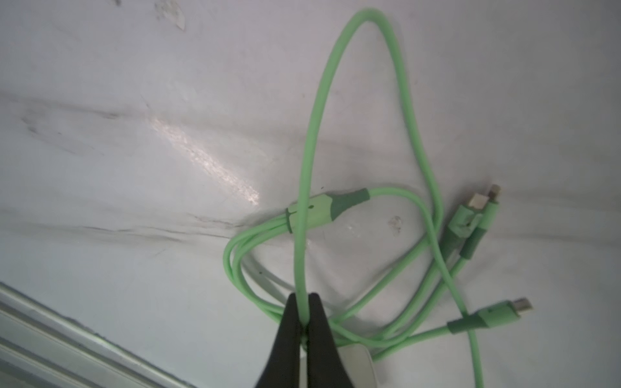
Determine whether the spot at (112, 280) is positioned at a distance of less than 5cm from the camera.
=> Nope
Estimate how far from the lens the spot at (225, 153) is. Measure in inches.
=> 4.2in
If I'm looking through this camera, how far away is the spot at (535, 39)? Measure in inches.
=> 3.7in
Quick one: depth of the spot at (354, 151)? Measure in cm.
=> 10.7cm
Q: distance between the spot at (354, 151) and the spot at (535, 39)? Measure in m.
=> 0.087m
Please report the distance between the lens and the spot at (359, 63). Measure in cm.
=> 9.5cm
